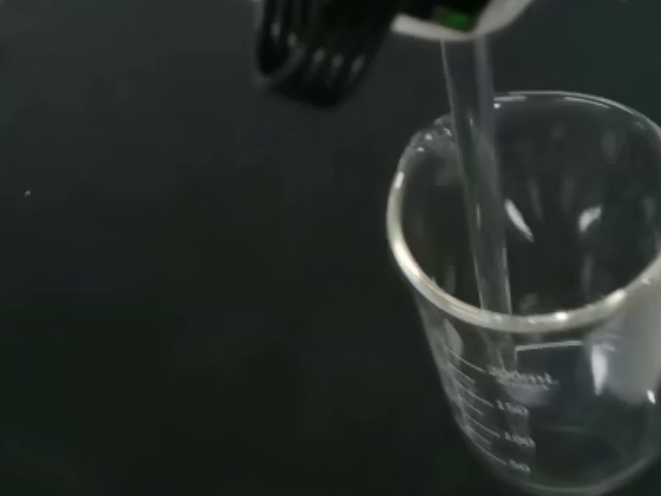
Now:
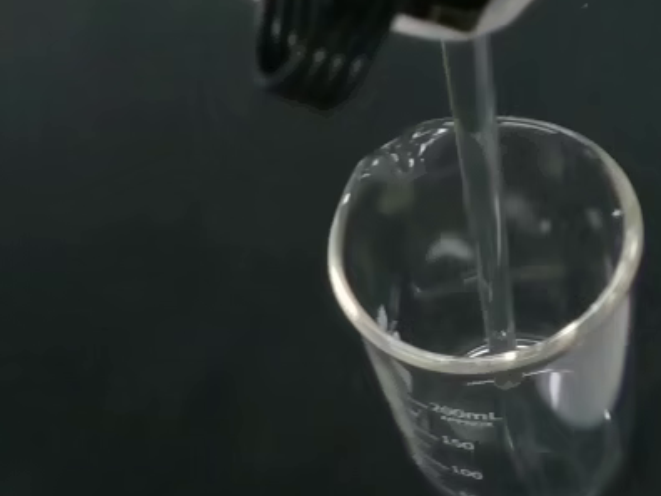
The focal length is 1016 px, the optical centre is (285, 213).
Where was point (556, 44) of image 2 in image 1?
[595, 35]
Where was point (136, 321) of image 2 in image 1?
[181, 301]
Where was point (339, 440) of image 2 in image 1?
[385, 415]
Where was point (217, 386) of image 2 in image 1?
[263, 363]
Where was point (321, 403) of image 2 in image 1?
[366, 380]
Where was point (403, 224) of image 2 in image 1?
[456, 197]
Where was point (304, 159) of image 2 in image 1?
[346, 146]
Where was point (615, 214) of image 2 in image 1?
out of view
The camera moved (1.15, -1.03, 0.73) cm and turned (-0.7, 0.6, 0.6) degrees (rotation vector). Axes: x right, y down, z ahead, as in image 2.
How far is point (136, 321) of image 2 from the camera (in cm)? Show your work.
Match in image 1: (181, 301)
Lens distortion: small
With the camera's turn undone = (181, 301) rotated by (0.7, -0.6, -0.6) degrees = (171, 290)
Shift in x = 171 − 136 = 35 px
Pixels from centre = 171 − 285 = -114 px
Depth = (focal length × move right − pixels from centre × move ahead) / shift = (1016 × 1.15 − (-114) × 0.73) / 35 = (1168.4 − (-83.22)) / 35 = 1251.62 / 35 = 35.8 cm
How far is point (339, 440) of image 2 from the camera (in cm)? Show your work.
Match in image 1: (385, 415)
Lens distortion: small
With the camera's turn undone = (385, 415) rotated by (0.7, -0.6, -0.6) degrees = (376, 401)
Shift in y = 401 − 440 = -39 px
Pixels from centre = 401 − 213 = 188 px
Depth = (focal length × move down − pixels from centre × move ahead) / shift = (1016 × (-1.03) − 188 × 0.73) / (-39) = (-1046.48 − 137.24) / (-39) = -1183.72 / (-39) = 30.4 cm
